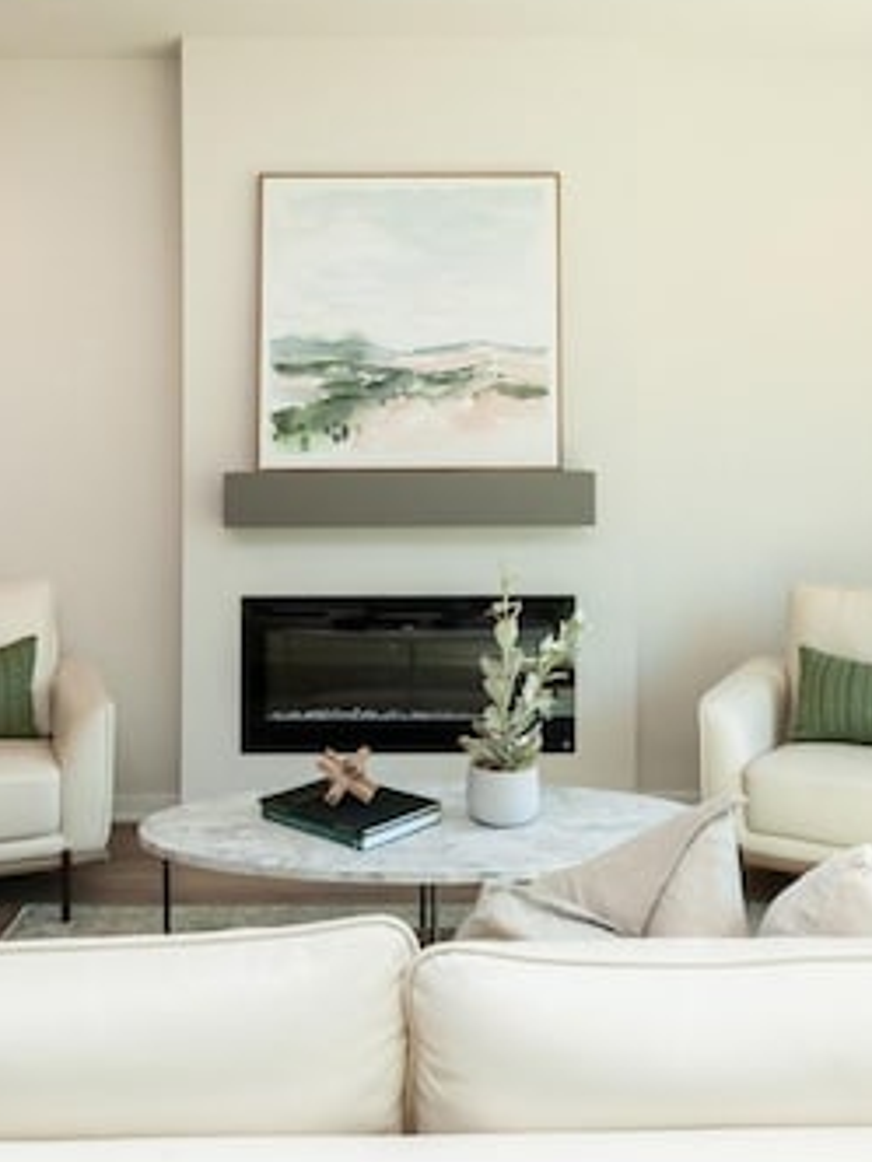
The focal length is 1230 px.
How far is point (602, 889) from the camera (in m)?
1.35
